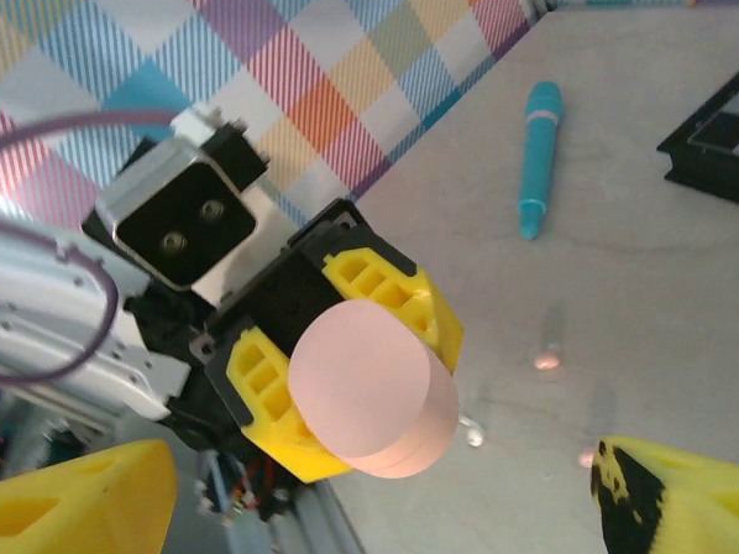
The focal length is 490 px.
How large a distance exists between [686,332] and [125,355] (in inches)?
18.87

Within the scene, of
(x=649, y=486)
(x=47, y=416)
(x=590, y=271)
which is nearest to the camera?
(x=649, y=486)

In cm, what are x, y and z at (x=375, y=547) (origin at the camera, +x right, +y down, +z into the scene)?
(0.5, 23.8, 42.3)

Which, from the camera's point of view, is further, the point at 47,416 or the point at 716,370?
the point at 47,416

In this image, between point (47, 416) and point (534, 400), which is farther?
point (47, 416)

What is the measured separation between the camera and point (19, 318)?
39.2 centimetres

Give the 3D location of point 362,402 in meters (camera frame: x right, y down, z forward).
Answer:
(-0.002, 0.035, 0.134)

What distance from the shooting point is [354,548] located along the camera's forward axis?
0.433m

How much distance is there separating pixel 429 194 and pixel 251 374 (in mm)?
552

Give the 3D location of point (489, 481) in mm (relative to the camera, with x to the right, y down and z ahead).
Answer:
(100, 170, 401)

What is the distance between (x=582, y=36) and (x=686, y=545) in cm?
79.2

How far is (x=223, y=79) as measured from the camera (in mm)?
684

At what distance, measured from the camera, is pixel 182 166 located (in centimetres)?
16.1

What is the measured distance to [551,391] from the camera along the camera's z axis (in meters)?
0.416

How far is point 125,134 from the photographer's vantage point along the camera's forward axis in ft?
2.166

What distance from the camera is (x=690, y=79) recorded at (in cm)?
53.6

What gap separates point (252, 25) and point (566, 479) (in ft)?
2.183

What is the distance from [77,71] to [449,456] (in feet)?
2.068

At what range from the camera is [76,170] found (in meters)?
0.652

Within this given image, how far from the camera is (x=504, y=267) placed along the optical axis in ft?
1.736

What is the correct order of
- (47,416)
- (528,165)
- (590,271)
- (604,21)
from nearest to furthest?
(590,271)
(528,165)
(604,21)
(47,416)

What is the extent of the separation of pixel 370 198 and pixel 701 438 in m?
0.550
